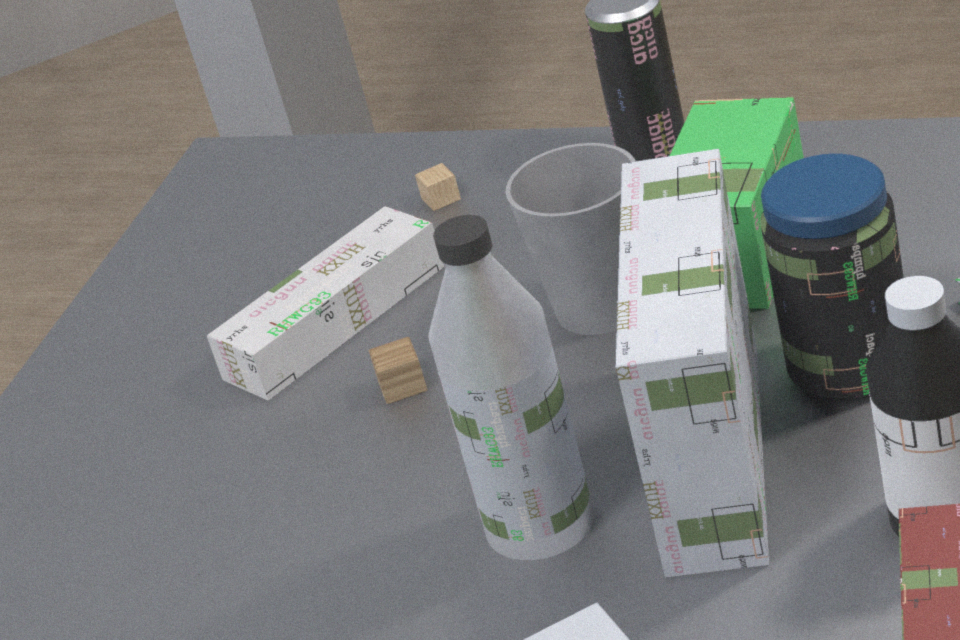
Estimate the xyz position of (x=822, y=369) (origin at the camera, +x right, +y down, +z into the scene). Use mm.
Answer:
(205, 30, 1315)

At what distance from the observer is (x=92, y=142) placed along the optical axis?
377.6cm

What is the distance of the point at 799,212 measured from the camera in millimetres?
1264

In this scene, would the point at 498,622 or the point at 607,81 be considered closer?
the point at 498,622

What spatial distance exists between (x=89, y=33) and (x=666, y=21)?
1127 millimetres

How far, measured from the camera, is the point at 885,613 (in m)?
1.18

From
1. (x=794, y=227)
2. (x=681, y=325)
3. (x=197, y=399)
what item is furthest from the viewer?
(x=197, y=399)

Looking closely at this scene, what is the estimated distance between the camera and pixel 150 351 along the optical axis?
5.084 feet

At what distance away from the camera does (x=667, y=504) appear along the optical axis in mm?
1205

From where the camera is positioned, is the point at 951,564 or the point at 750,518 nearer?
the point at 951,564

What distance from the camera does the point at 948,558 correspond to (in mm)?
1055

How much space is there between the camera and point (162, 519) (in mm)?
1386

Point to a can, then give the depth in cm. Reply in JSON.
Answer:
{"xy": [636, 75], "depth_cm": 153.8}

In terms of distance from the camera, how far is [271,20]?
257.7 cm

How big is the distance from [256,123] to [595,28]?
1163 mm

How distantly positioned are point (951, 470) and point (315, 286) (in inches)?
19.58

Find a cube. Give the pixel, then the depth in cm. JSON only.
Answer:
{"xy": [438, 186], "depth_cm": 161.0}

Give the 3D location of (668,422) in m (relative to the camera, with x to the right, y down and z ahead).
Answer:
(0.101, 0.055, 1.172)

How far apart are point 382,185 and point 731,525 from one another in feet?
1.80
